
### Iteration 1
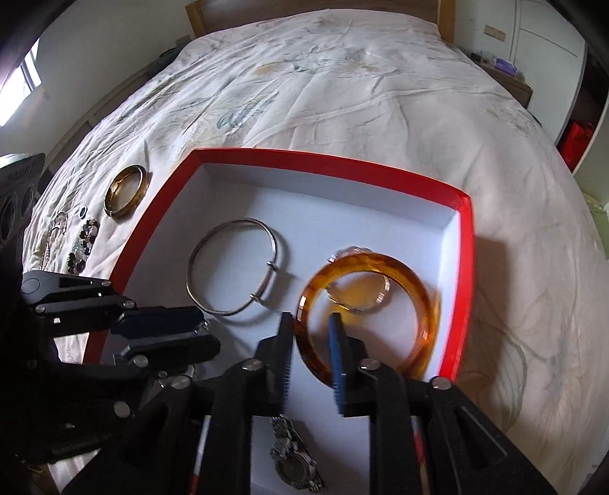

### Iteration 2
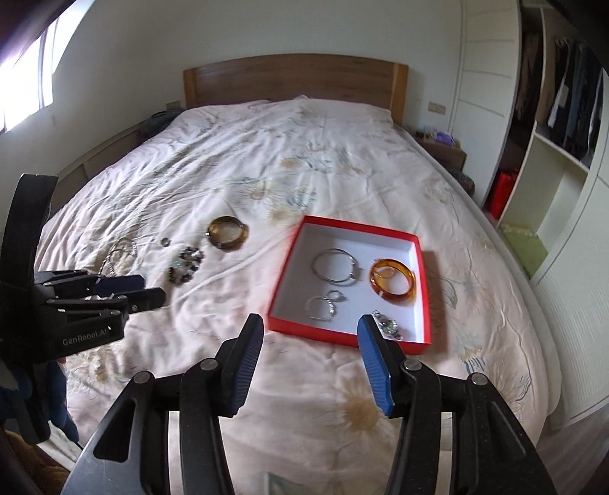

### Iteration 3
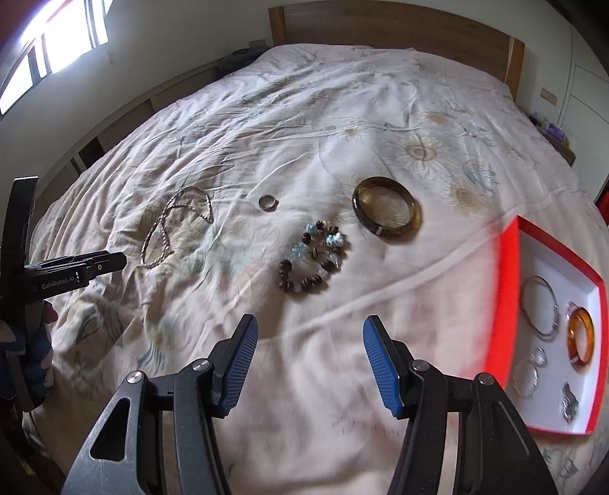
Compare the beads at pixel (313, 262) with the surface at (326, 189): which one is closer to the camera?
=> The beads at pixel (313, 262), I think.
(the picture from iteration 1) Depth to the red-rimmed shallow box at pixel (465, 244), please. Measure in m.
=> I'd say 0.105 m.
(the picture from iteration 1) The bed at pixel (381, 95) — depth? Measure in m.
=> I'd estimate 0.218 m.
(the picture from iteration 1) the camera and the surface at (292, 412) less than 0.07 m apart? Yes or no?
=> no
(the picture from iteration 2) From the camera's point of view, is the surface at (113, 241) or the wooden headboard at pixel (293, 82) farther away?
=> My answer is the wooden headboard at pixel (293, 82).
